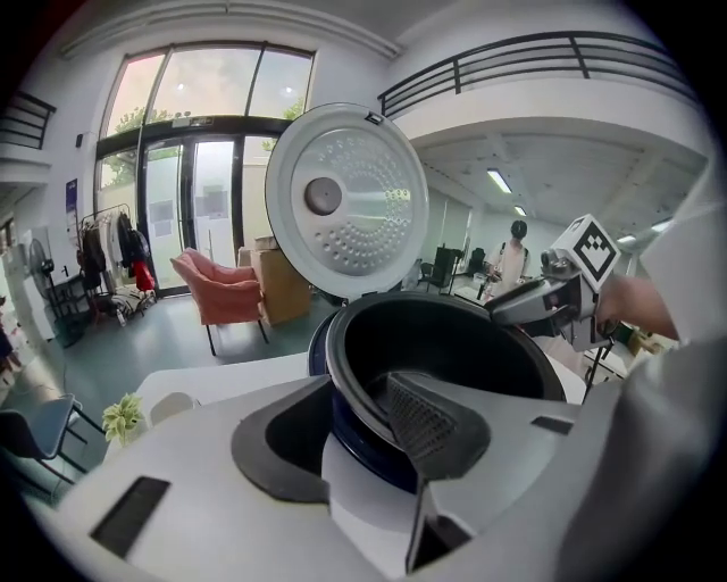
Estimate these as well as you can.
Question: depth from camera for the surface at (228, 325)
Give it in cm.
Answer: 160 cm

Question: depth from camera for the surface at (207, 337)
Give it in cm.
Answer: 137 cm

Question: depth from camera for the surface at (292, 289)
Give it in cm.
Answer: 172 cm

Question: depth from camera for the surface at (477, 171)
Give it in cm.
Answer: 258 cm

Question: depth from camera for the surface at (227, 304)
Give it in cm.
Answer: 115 cm

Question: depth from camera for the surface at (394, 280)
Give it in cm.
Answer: 27 cm

